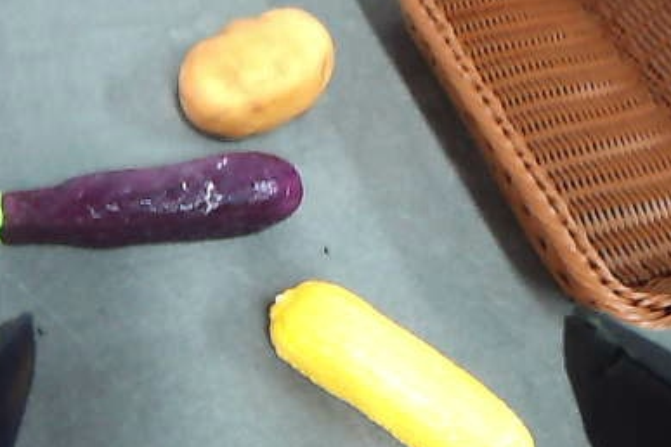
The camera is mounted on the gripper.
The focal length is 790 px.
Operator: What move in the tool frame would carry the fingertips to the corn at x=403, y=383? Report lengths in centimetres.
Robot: You'd move 4.4 cm right, 13.2 cm down and 17.4 cm forward.
